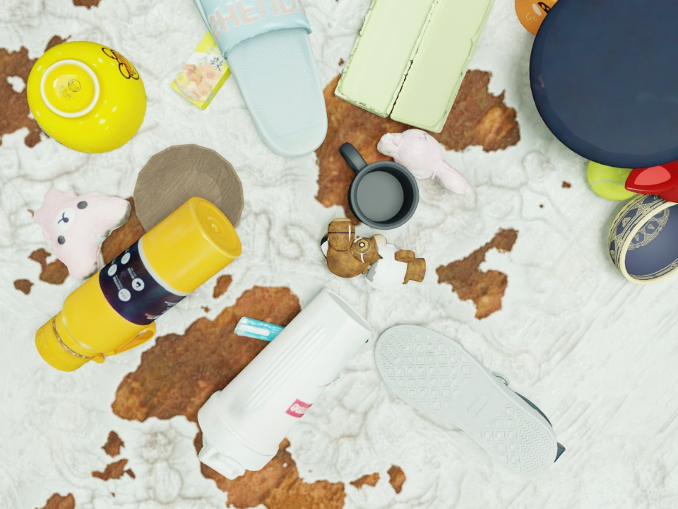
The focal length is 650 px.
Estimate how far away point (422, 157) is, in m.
0.689
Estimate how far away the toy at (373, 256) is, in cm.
70.9
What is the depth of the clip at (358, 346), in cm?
74.2
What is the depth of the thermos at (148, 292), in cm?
67.6
